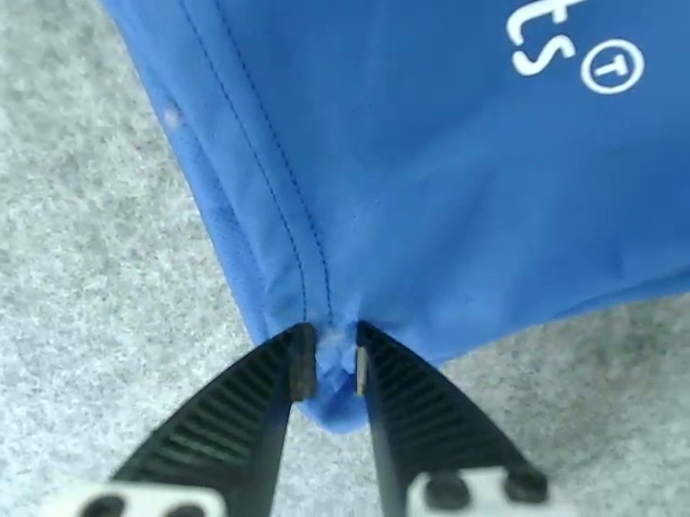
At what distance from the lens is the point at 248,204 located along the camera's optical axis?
0.370ft

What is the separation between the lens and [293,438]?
0.162 m

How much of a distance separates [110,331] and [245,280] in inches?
1.80

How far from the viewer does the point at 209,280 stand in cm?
13.3

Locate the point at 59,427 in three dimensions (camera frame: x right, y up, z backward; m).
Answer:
(-0.086, -0.054, -0.153)

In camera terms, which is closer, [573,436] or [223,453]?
[223,453]

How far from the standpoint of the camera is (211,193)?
0.367 ft

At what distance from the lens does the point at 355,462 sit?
170 mm

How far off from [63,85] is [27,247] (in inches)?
1.74

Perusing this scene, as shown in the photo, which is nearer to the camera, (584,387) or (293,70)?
(293,70)

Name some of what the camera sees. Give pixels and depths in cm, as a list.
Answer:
- blue shirt [431, 163]: 11.6 cm

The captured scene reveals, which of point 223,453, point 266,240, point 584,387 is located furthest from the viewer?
point 584,387

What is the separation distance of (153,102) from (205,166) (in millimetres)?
16

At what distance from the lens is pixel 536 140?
116mm

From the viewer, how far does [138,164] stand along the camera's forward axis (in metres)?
0.112

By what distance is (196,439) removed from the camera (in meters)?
0.086

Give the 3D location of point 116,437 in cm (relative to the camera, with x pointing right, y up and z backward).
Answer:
(-7.0, -5.9, -15.9)
